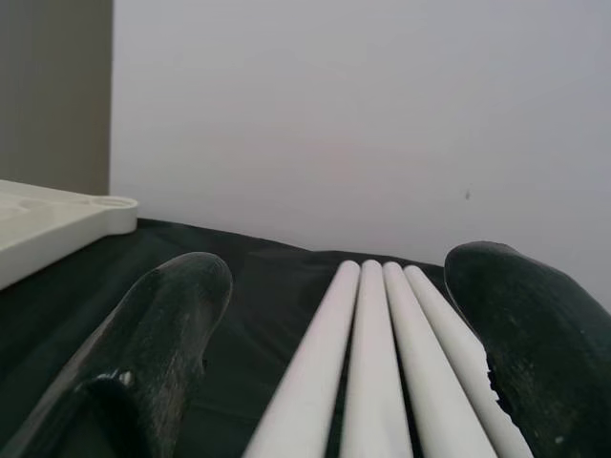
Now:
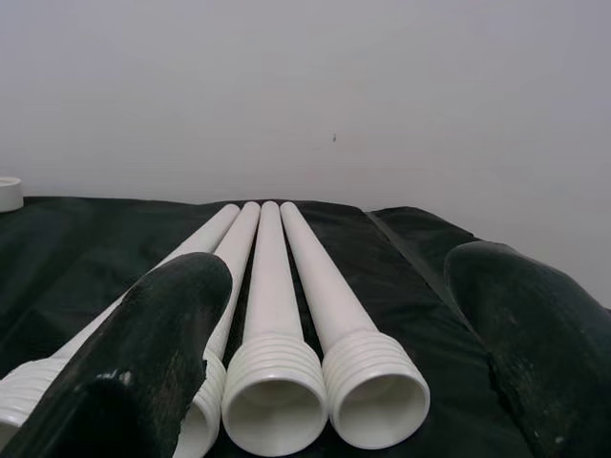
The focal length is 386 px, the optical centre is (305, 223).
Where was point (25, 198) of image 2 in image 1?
[138, 221]
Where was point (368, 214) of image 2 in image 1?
hidden
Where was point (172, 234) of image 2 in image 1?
[293, 292]
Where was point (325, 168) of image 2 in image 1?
[452, 228]
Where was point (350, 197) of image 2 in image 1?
hidden
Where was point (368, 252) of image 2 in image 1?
hidden
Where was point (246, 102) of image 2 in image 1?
[376, 146]
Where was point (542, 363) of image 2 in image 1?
on the gripper
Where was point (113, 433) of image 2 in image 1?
on the gripper
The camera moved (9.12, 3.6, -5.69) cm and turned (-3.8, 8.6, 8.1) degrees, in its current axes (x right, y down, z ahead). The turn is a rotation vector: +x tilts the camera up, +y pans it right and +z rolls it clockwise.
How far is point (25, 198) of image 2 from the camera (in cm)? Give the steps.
Same point in image 1: (138, 221)
Lens distortion: small
Corrected for the turn = (138, 221) rotated by (3.8, -8.6, -8.1) degrees = (64, 224)
Parallax in x = 64 - 25 = 39 px
Pixels from centre = 64 - 305 = -241 px
Depth = (focal length * move right - pixels from centre * move ahead) / parallax = (386 * 9.12 - (-241) * (-5.69)) / 39 = (3520.32 - 1371.29) / 39 = 2149.03 / 39 = 55.1 cm
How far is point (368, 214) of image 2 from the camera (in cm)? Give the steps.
Same point in image 1: hidden, so can't triangulate
Estimated depth ~ 59.4 cm
